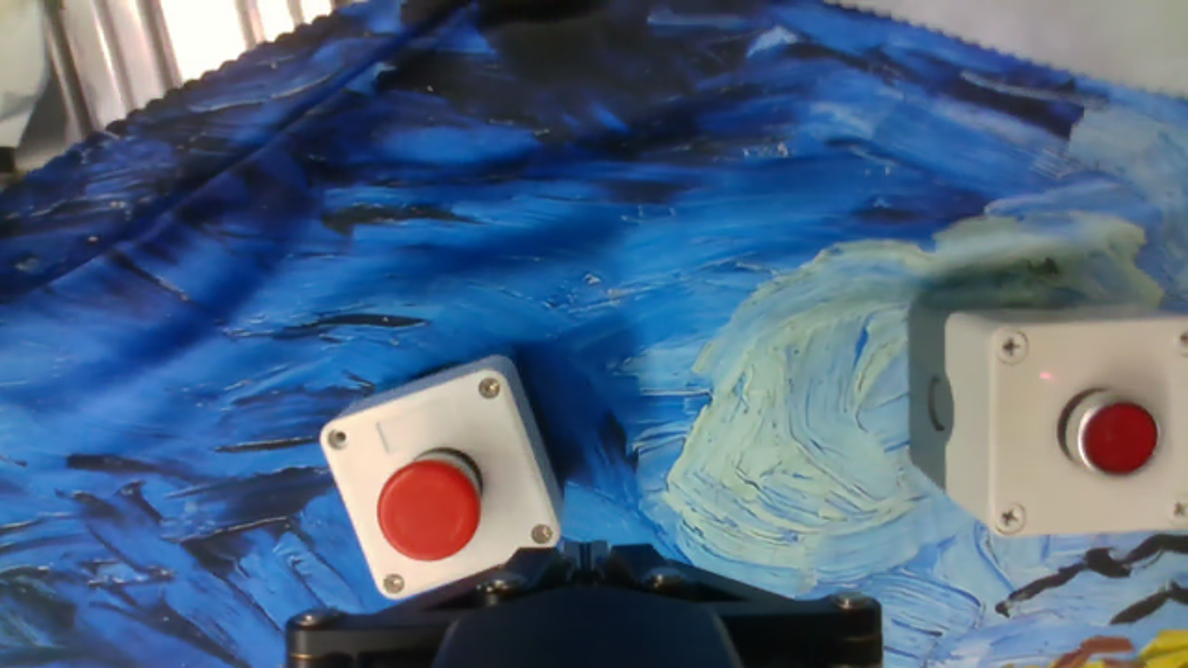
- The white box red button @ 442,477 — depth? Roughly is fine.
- Somewhere near 28 centimetres.
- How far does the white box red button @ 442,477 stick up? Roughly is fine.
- Its top is 9 centimetres up.
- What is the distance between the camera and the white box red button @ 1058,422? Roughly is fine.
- Approximately 29 centimetres.
